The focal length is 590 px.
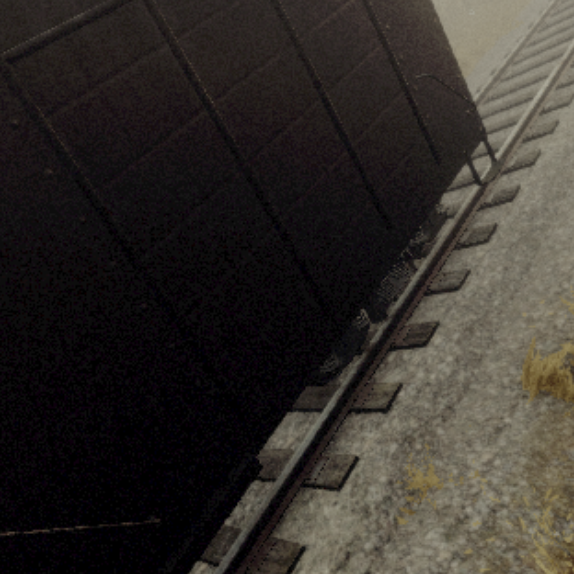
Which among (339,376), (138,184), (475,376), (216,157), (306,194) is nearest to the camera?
(138,184)

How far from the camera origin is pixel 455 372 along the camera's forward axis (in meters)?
6.18

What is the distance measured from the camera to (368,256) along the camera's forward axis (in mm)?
5725

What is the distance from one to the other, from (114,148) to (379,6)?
3.87 meters

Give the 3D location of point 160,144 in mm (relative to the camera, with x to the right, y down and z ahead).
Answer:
(-895, -973, 4099)

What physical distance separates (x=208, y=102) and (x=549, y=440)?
373cm

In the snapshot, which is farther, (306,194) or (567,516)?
(306,194)

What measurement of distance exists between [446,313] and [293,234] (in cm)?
279

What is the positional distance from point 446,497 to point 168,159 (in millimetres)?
3411

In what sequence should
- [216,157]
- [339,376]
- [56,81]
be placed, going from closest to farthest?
[56,81] → [216,157] → [339,376]

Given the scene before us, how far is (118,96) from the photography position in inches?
154

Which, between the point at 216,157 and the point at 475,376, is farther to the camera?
the point at 475,376

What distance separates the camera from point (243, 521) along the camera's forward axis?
5.49m

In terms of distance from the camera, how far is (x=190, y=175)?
4254mm

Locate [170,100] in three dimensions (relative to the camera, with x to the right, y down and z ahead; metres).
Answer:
(-0.85, -1.30, 4.23)

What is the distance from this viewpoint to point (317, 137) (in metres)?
5.44

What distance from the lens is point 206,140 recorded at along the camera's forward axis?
443 centimetres

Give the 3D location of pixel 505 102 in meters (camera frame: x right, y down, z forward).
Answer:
(3.95, -3.42, 12.75)

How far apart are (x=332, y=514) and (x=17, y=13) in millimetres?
4402

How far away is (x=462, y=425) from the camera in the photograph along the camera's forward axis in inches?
219

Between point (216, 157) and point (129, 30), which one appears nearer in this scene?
point (129, 30)

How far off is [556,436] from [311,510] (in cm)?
203

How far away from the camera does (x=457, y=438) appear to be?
545 cm
